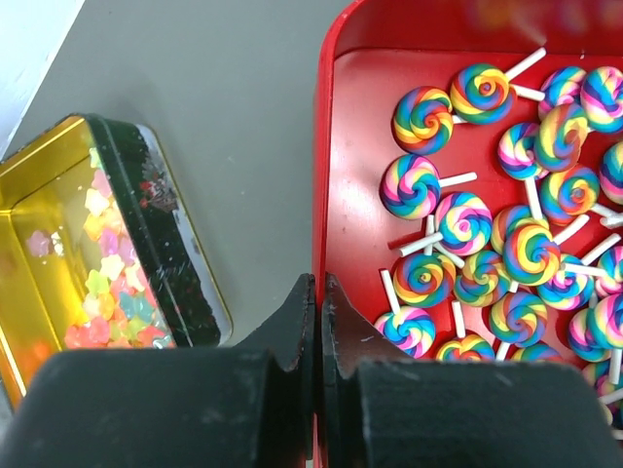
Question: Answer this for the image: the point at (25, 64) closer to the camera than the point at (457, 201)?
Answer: no

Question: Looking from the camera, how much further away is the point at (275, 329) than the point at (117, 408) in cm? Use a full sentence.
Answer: The depth of the point at (275, 329) exceeds that of the point at (117, 408) by 6.0 cm.

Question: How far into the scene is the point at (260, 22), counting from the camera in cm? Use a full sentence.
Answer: Measured from the camera, the point at (260, 22) is 23.8 cm away.

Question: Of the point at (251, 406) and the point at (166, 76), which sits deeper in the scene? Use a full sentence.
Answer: Comparing the point at (251, 406) with the point at (166, 76), the object at greater depth is the point at (166, 76).

